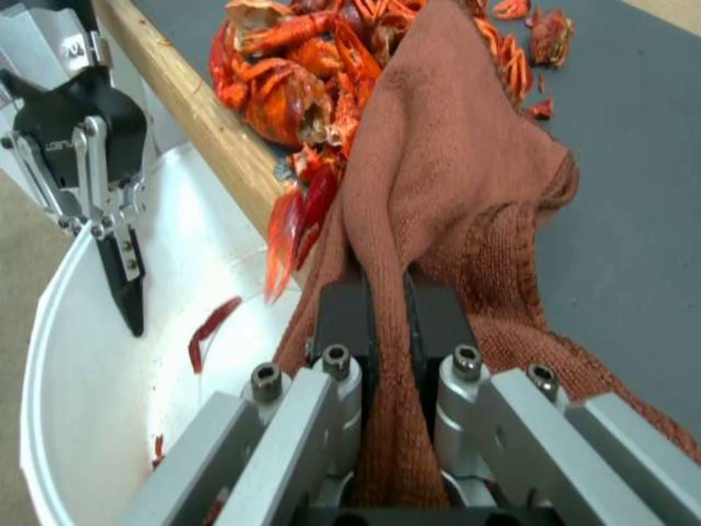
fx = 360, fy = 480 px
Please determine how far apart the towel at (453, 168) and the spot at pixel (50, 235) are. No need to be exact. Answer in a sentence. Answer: The direct distance between the towel at (453, 168) and the spot at pixel (50, 235) works out to 141 cm.
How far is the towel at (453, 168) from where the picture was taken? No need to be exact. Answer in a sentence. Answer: By my estimate, the towel at (453, 168) is 13 cm from the camera.
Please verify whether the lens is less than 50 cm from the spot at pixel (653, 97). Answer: Yes
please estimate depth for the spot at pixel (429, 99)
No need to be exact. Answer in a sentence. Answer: In this image, the depth of the spot at pixel (429, 99) is roughly 14 cm.
